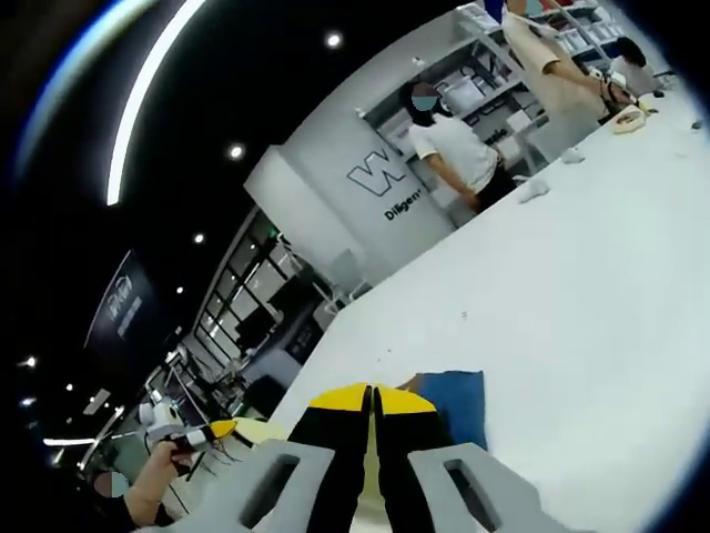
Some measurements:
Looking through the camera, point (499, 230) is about 61 cm away.
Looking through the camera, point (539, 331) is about 26 cm away.
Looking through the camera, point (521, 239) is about 48 cm away.
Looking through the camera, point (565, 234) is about 35 cm away.
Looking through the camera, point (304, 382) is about 74 cm away.
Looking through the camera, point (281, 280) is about 387 cm away.
